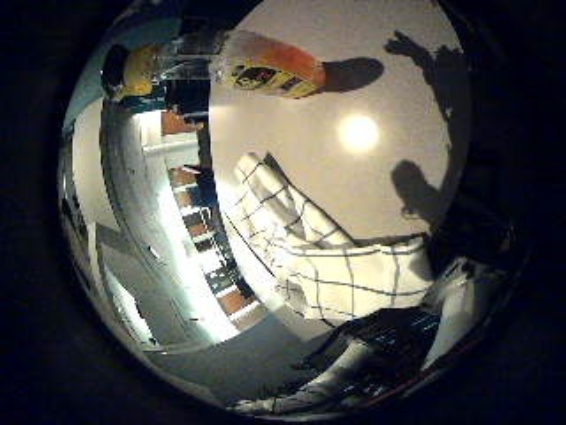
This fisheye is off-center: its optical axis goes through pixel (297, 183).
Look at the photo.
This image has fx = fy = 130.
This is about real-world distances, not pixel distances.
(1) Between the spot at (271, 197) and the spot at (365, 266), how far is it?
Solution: 163 millimeters
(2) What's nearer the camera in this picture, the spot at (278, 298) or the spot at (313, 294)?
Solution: The spot at (313, 294)
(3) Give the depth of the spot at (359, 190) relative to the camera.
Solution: 138 millimeters
